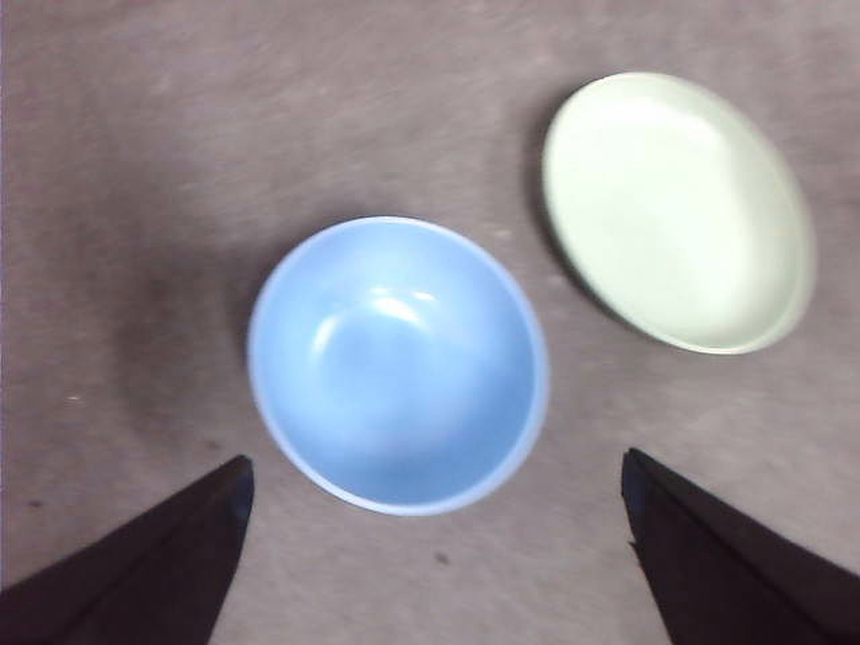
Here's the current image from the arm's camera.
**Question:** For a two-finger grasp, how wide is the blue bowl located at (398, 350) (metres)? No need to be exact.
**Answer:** It measures about 0.14 metres.

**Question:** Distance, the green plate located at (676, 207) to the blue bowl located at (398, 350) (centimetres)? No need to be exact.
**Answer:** I get 23 centimetres.

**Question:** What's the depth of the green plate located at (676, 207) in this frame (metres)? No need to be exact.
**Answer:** Estimated at 0.42 metres.

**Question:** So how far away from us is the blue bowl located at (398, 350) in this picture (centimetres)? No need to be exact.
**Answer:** It's about 32 centimetres away.

